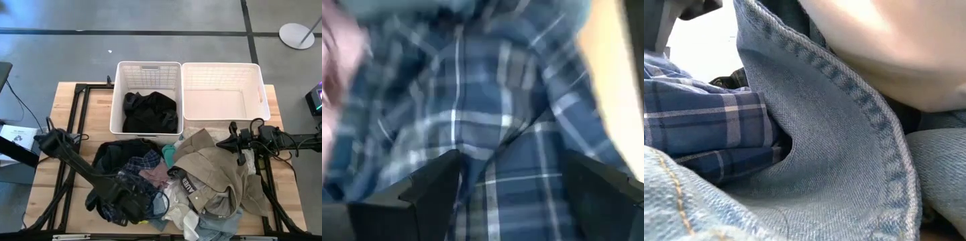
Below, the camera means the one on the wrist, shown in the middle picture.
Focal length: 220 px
- depth check: the surface at <589, 62> vs the surface at <597, 187>, which is farther
= surface at <589, 62>
- the depth at the plaid shirt located at <499, 108>, in metres? No need to be exact. Leave out the unit.
= 0.11
- What depth would a depth sensor at the camera report for the surface at <334, 36>, in metres? No need to be exact. Leave out the unit.
= 0.16
- does the surface at <546, 116> exceed 0.07 metres in distance from the camera
= Yes
- Can you tell how far the surface at <560, 199> is from the camera, in metres? No need to be exact. Leave out the unit.
= 0.10
- How far away from the viewer does the surface at <485, 216> sit, in metres? No need to be exact. Leave out the unit.
= 0.10
- How far away from the viewer does the surface at <491, 138> sit, in metres? No need to be exact. Leave out the unit.
= 0.10
